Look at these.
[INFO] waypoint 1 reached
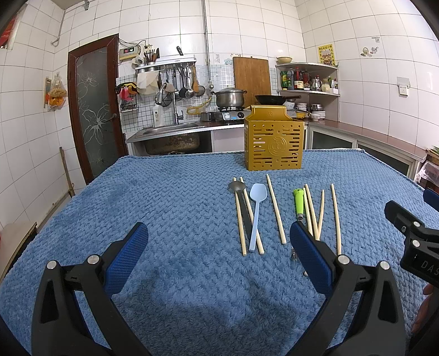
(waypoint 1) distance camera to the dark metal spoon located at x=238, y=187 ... 34.9 centimeters
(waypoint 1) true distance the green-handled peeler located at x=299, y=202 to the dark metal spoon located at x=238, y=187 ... 12.6 centimeters
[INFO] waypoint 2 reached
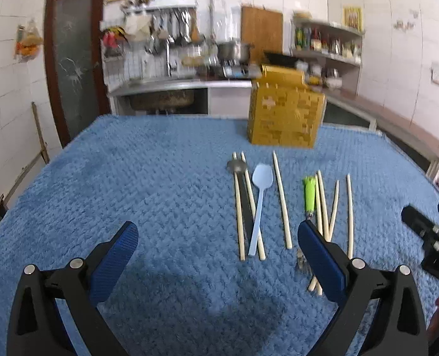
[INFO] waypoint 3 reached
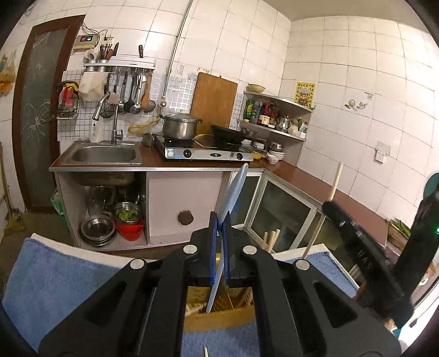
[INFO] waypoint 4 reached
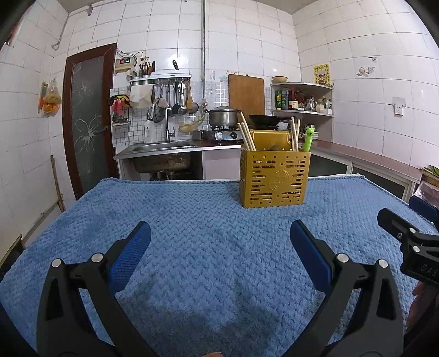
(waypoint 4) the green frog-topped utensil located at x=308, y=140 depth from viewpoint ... 33.4 centimeters
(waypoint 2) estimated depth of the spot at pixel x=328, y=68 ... 166.2 centimeters
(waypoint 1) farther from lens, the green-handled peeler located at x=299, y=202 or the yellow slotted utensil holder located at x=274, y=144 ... The yellow slotted utensil holder
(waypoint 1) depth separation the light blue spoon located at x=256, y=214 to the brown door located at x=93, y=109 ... 109.4 centimeters
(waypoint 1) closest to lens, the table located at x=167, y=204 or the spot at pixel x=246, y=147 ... The table located at x=167, y=204
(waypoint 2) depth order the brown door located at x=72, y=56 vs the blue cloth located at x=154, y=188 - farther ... The brown door
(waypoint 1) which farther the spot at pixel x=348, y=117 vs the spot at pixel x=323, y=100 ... The spot at pixel x=323, y=100
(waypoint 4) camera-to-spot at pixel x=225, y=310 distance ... 14.4 centimeters
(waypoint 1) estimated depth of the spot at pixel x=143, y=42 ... 120.1 centimeters
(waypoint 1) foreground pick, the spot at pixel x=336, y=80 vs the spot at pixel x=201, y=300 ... The spot at pixel x=201, y=300
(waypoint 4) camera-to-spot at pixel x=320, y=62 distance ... 144.4 centimeters
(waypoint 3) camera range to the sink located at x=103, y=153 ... 90.2 centimeters
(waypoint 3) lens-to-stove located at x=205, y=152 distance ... 111.5 centimeters
